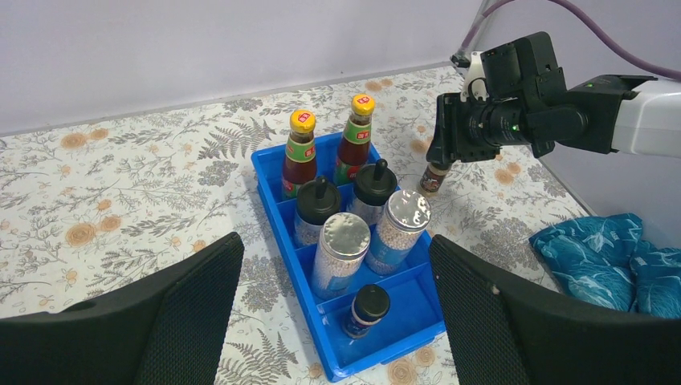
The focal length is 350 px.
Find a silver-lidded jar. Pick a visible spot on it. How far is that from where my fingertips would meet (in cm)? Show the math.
Where the fingertips would meet: at (337, 239), depth ≈ 14.9 cm
Silver-lidded jar: at (405, 218), depth ≈ 41.9 cm
Ahead = object depth − fingertip depth = 41.9 − 14.9 = 27.0 cm
Right of the fingertips ≈ 7.8 cm
Down from the fingertips ≈ 0.8 cm
Straight-line distance = √(ahead² + right² + down²) = √(27.0² + 7.8² + 0.8²) = 28.1 cm
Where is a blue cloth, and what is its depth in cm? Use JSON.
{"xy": [611, 269], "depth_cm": 54.3}
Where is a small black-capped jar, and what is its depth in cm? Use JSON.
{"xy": [318, 204], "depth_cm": 46.0}
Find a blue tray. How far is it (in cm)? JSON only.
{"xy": [412, 280], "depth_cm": 53.7}
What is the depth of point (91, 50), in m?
0.56
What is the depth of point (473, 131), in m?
0.43
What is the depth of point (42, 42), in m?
0.53
